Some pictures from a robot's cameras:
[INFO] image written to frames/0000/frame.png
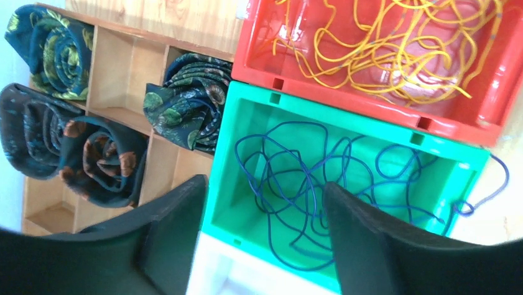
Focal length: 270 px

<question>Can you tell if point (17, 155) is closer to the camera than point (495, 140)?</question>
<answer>No</answer>
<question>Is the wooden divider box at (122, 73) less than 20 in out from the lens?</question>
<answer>Yes</answer>
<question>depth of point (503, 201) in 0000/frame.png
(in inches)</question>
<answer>8.1 in</answer>
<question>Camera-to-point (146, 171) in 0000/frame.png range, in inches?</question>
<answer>10.2 in</answer>
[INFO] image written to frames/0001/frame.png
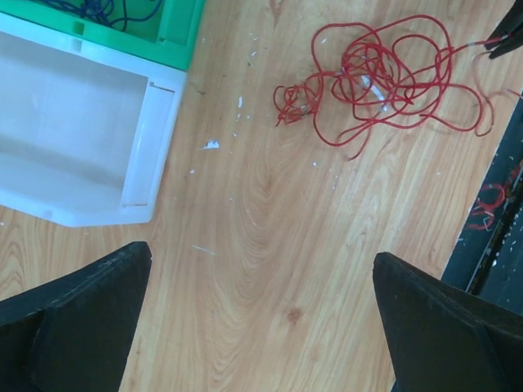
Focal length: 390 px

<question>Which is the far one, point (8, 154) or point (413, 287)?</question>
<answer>Point (8, 154)</answer>
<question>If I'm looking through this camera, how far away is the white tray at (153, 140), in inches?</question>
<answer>11.2 in</answer>
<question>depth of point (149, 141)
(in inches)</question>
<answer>11.2 in</answer>
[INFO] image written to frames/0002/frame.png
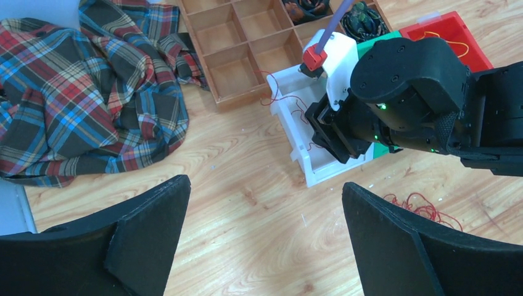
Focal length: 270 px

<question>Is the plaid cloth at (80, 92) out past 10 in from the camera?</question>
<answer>Yes</answer>
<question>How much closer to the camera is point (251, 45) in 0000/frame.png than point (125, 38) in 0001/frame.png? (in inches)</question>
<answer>2.4 in</answer>
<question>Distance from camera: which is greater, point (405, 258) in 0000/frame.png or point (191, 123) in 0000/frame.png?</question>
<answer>Point (191, 123) in 0000/frame.png</answer>
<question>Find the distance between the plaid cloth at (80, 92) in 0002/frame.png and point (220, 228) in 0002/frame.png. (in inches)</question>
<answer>11.8 in</answer>
